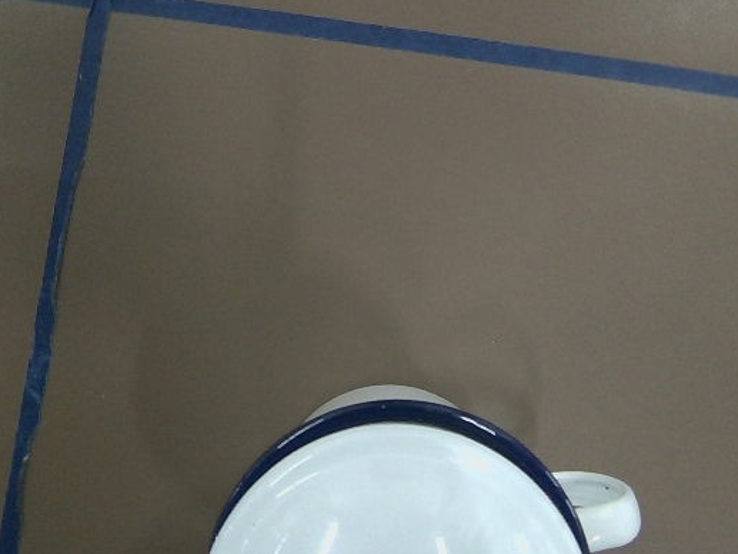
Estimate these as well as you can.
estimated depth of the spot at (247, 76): 29.6 cm
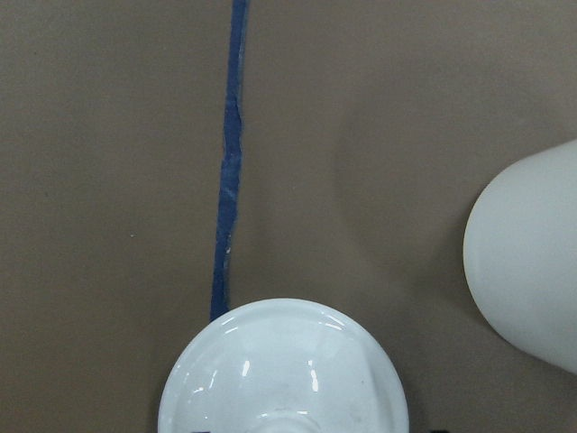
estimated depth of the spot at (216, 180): 20.1 cm
